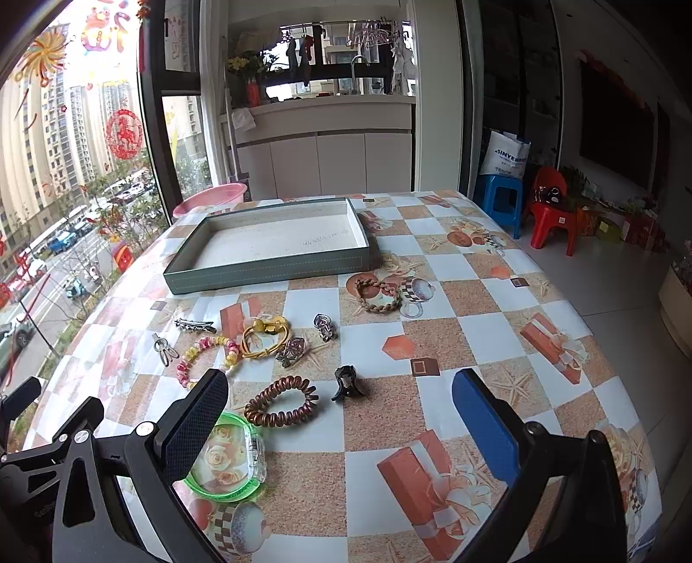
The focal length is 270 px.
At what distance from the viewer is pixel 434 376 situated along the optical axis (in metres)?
0.216

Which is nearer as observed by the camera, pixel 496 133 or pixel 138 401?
pixel 138 401

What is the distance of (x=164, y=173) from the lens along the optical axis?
1021 millimetres

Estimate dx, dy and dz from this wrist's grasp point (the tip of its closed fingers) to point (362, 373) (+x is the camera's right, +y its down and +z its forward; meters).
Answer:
(0.020, 0.032, 0.097)

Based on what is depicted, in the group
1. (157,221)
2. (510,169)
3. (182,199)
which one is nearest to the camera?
(157,221)

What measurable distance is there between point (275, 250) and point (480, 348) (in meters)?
0.313

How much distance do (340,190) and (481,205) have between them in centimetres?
95.0

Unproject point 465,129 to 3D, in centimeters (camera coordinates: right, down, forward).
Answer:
(73.0, -95.5, 118.8)

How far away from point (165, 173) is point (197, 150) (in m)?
0.456

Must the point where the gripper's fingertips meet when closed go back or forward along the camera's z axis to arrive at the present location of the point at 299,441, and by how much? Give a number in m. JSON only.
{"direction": "forward", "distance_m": 0.050}

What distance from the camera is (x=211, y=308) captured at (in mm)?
309

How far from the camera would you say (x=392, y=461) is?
161 millimetres

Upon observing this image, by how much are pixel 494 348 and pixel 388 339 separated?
110mm

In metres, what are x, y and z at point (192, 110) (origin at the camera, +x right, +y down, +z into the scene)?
(-0.913, -1.157, 1.172)

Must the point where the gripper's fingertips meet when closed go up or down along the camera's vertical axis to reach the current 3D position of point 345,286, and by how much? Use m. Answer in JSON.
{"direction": "up", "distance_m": 0.048}

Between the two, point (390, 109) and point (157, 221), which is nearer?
point (157, 221)

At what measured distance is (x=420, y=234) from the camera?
428 mm

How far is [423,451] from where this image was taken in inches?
6.49

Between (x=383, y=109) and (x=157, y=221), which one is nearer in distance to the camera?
(x=157, y=221)

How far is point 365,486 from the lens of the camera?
0.485 feet

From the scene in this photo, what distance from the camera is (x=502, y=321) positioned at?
0.258 m

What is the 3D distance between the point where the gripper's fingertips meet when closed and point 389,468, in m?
0.097

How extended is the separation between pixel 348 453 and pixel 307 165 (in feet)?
5.313

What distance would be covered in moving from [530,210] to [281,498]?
207.6 cm

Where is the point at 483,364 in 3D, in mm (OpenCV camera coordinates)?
(137, 65, 220)

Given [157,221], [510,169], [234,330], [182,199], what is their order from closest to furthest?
[234,330] → [157,221] → [182,199] → [510,169]

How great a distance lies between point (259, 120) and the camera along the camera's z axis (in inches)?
50.45
